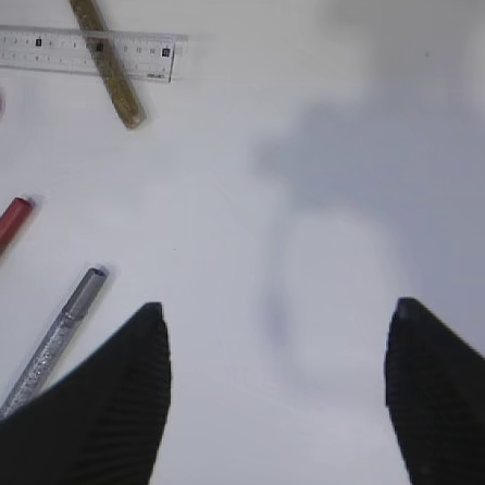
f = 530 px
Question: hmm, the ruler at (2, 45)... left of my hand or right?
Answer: For alignment with the ruler, the direction of travel is left.

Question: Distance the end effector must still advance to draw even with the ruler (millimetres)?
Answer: Ignoring sideways offset, the ruler is ahead of the fingertips along the gripper's axis by 298 millimeters.

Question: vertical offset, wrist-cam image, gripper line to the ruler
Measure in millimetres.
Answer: Seen from the wrist camera, the ruler sits off the gripper axis vertically, at 18 millimeters up.

